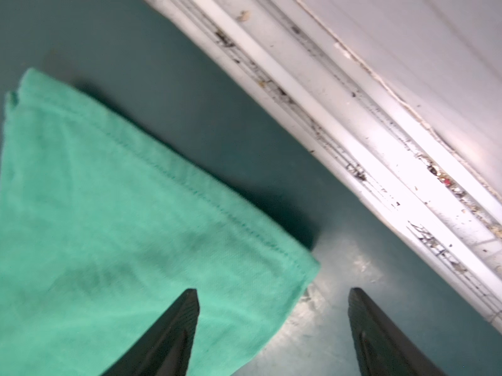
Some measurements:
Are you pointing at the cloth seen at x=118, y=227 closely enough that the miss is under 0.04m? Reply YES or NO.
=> NO
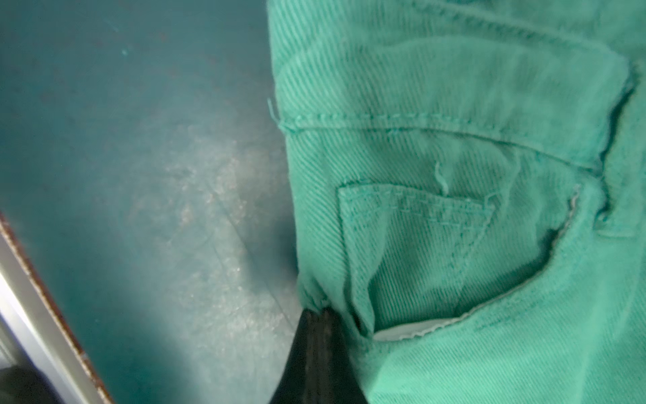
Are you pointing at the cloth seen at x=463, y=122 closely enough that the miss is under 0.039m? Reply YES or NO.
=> NO
